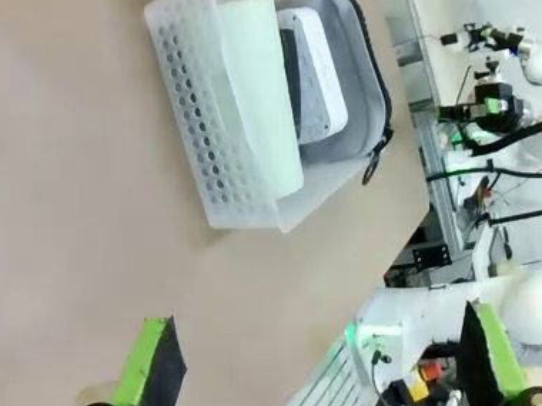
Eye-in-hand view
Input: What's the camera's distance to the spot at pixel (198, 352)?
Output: 39.6cm.
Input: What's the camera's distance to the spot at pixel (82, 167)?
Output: 32.4cm.
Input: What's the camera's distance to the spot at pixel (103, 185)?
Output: 34.0cm.
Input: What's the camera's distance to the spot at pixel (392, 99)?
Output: 93.2cm.
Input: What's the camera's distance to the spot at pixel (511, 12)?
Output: 270.3cm.
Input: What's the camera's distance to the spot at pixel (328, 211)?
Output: 62.5cm.
